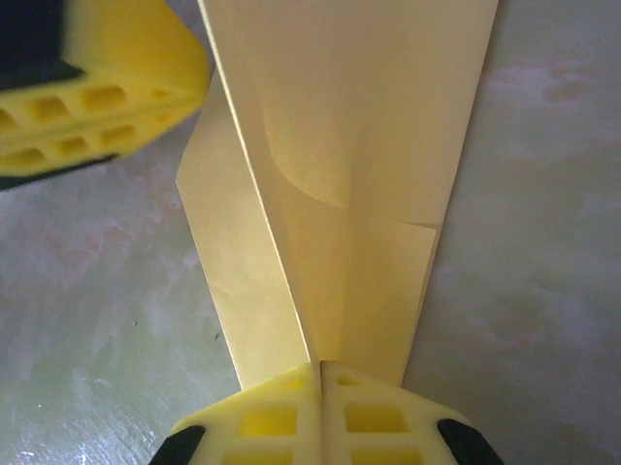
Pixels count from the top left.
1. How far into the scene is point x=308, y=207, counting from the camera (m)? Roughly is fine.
0.11 m
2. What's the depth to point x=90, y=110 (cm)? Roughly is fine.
9 cm
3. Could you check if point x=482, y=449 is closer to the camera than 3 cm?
Nope
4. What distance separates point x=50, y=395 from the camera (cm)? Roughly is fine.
16 cm
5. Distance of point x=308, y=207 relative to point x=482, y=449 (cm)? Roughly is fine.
7 cm
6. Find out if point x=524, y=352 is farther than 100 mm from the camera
Nope
